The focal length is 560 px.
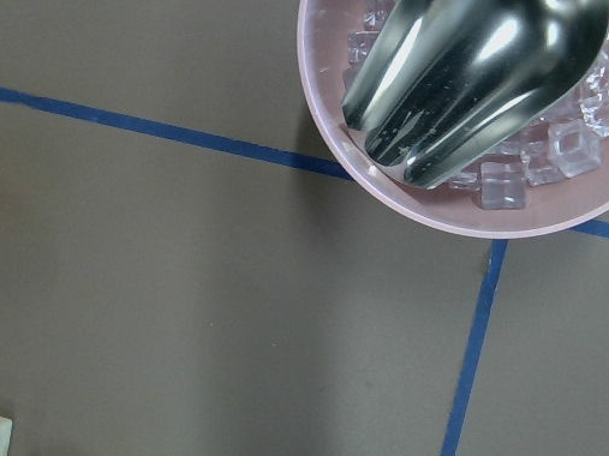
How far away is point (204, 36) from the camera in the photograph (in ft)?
1.253

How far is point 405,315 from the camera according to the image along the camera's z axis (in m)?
0.378

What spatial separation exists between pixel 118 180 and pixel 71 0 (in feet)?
0.428

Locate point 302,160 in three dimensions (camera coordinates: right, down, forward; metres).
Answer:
(-0.002, -0.047, 0.380)

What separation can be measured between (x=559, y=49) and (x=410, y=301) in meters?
0.184

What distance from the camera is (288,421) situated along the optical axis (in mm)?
394

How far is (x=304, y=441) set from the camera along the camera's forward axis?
0.393 meters

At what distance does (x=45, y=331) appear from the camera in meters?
0.412

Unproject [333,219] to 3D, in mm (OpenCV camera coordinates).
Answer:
(20, -6, 380)

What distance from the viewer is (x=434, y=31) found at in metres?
0.283

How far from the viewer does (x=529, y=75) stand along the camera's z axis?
10.87 inches

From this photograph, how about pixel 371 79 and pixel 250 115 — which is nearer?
pixel 371 79

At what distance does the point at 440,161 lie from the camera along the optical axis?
0.306 metres

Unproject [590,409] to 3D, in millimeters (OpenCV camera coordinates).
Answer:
(191, 122, 367)

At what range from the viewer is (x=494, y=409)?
0.375 meters

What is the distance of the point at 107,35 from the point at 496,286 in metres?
0.319

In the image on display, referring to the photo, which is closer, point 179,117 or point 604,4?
point 604,4

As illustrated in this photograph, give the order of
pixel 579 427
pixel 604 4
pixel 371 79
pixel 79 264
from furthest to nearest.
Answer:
pixel 79 264, pixel 579 427, pixel 371 79, pixel 604 4

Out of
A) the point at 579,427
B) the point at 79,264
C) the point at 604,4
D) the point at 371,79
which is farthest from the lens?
the point at 79,264

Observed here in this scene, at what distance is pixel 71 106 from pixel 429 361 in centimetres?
30.7

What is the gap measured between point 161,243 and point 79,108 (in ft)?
0.365

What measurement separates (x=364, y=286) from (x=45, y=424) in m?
0.254
